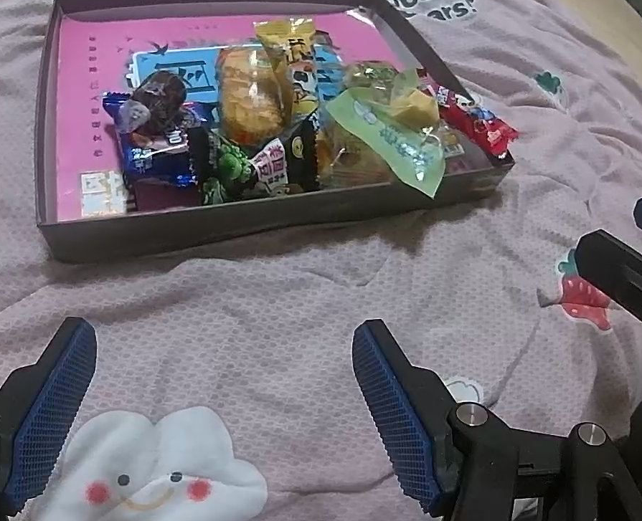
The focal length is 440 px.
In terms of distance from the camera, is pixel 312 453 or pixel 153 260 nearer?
pixel 312 453

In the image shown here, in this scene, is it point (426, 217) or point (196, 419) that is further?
point (426, 217)

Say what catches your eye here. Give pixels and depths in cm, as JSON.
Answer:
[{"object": "tray", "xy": [238, 224], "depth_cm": 22.4}, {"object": "bedspread", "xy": [238, 292], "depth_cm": 21.8}]

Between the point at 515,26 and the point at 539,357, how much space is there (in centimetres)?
39.1

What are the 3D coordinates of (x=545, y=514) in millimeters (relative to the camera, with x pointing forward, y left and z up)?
(74, -50, -54)

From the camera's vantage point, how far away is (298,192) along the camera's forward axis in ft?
0.781

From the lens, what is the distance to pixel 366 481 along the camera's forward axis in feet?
0.633

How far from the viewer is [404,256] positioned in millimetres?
265

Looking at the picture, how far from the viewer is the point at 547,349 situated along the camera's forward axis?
0.254 m

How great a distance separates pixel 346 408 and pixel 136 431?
9.8 cm

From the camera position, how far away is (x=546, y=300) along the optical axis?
0.890ft

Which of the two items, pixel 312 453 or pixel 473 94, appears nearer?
pixel 312 453

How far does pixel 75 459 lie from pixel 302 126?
200 mm

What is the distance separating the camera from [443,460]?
0.247ft

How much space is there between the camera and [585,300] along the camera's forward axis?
0.901ft

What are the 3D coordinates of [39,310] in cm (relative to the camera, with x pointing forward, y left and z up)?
(17.8, 13.1, -2.7)

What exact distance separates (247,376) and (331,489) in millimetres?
68

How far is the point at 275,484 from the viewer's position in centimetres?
18.1
